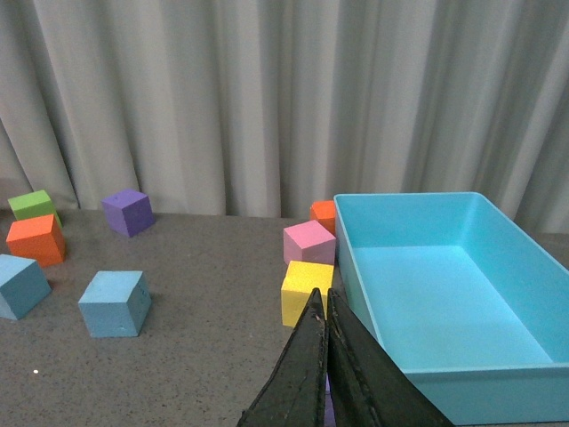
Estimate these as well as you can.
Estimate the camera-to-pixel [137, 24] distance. 21.9 inches
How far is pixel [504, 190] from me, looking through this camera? 26.3 inches
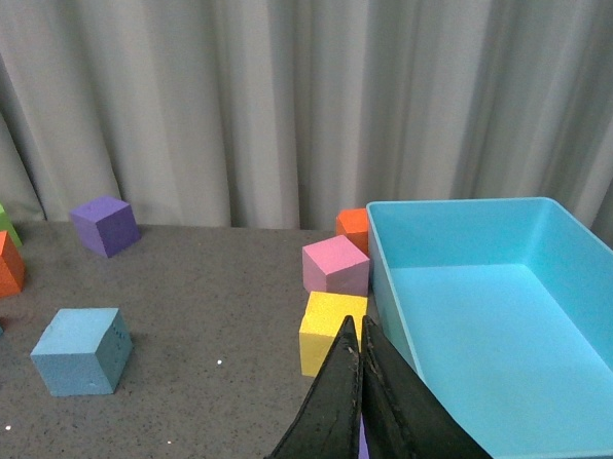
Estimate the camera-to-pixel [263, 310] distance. 19.4 inches
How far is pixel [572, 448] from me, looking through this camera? 13.4 inches
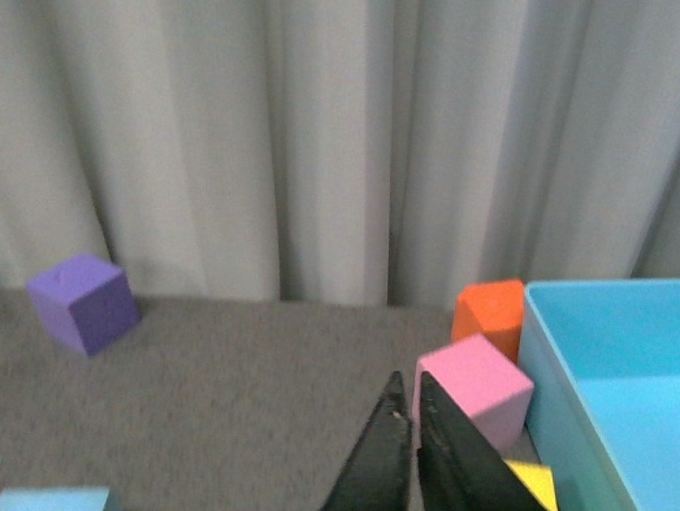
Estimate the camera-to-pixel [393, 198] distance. 19.4 inches
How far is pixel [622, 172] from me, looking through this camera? 17.9 inches
